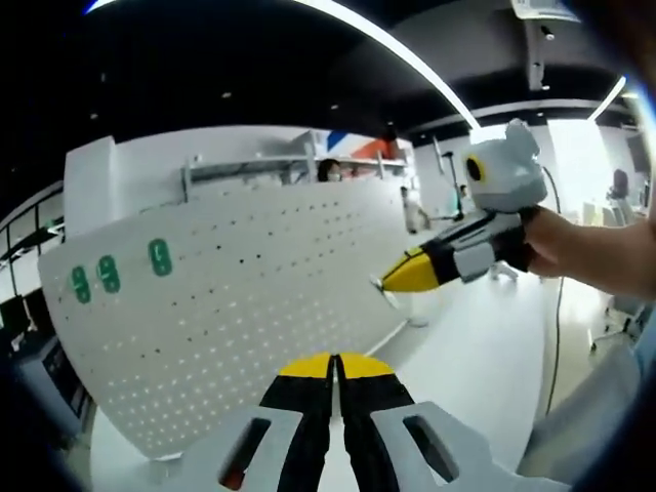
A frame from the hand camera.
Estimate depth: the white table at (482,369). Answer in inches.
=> The white table at (482,369) sits about 12 inches away.
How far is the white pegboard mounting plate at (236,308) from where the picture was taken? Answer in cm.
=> 27 centimeters.
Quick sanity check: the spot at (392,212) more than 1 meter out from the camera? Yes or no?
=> No
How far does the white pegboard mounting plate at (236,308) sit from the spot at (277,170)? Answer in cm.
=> Around 297 centimeters, point to point.
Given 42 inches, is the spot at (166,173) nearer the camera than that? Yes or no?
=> No
